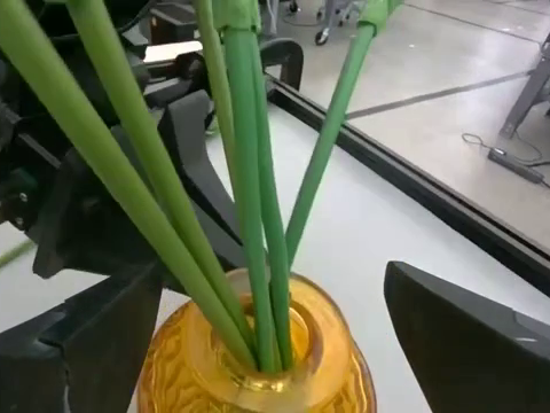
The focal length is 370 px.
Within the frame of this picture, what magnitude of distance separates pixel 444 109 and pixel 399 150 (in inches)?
30.45

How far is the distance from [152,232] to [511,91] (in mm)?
3597

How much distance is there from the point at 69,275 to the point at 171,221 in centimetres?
18.2

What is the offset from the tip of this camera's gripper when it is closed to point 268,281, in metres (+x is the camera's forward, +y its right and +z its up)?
(-0.016, -0.002, 0.000)

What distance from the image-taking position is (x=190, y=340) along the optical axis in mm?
102

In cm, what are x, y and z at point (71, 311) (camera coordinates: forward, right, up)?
(6.6, -3.8, -2.0)

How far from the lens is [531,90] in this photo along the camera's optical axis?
234.8 cm

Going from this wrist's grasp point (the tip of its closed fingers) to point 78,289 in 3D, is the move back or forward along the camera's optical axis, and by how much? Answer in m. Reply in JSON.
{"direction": "forward", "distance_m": 0.104}

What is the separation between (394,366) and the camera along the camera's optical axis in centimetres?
20.4

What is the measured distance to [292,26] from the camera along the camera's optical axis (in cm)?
377.4

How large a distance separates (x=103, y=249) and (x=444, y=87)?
3.283 metres

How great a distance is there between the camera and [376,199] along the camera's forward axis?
0.316 meters

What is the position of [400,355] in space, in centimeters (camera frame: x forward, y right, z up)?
(21.0, 6.9, -8.2)

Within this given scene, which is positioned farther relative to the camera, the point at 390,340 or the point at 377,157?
the point at 377,157

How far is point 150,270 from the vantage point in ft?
0.303

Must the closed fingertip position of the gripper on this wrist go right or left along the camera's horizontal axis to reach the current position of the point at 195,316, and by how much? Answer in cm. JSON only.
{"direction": "left", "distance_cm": 2.4}

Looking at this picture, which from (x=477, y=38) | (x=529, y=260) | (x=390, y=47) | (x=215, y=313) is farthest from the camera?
(x=477, y=38)

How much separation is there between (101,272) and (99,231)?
0.017m

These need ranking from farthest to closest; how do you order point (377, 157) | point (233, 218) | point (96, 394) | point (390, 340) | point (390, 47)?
point (390, 47) → point (377, 157) → point (390, 340) → point (233, 218) → point (96, 394)

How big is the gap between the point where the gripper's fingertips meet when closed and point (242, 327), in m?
0.022

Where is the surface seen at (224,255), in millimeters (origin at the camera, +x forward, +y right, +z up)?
(135, -19, -18)

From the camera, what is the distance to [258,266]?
8.9cm

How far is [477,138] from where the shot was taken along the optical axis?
2.376 m

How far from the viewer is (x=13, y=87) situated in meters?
0.102

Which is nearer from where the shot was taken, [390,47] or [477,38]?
[390,47]

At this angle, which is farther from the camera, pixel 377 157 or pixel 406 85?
pixel 406 85

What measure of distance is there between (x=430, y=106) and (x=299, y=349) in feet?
9.486
